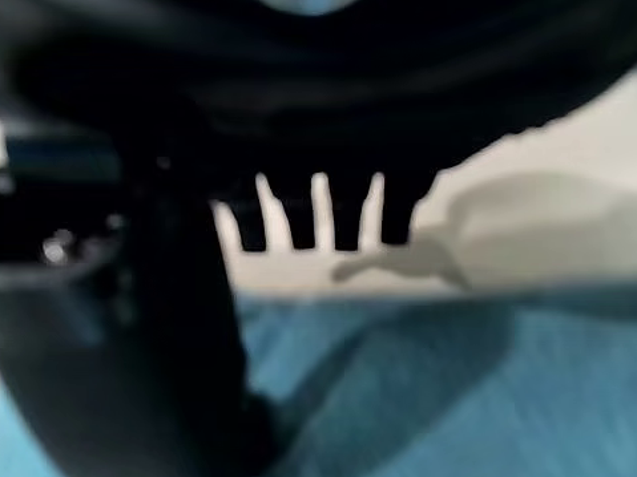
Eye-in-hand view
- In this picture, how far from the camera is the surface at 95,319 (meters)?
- 0.063 meters
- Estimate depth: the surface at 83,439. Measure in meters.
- 0.075 meters
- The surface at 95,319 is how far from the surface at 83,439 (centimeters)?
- 2.9 centimeters
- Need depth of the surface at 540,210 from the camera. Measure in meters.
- 0.195 meters
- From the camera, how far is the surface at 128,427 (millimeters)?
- 75 millimeters
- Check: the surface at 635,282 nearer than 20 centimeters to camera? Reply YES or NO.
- YES
